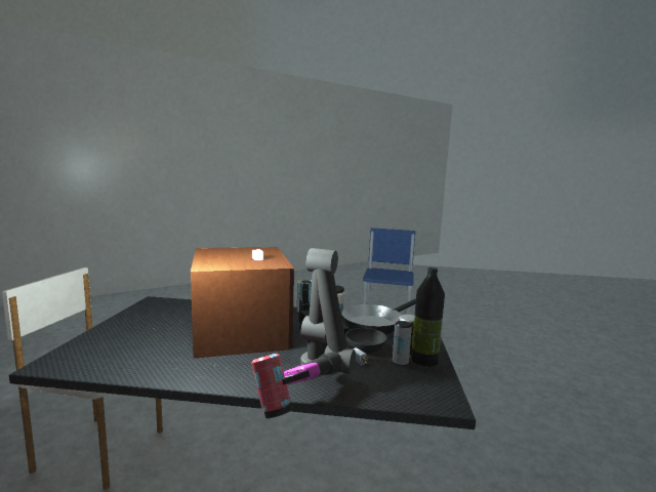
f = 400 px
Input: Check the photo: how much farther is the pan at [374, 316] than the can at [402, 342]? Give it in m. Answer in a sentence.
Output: Taking the can at [402, 342] as the reference, the pan at [374, 316] is farther away by 0.43 m.
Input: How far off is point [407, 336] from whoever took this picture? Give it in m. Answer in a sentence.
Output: Seen from the camera, point [407, 336] lies at a depth of 1.24 m.
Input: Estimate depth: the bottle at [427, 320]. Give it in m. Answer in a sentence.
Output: In this image, the depth of the bottle at [427, 320] is roughly 1.24 m.
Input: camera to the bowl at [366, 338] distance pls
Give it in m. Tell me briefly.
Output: The camera depth at the bowl at [366, 338] is 1.41 m.
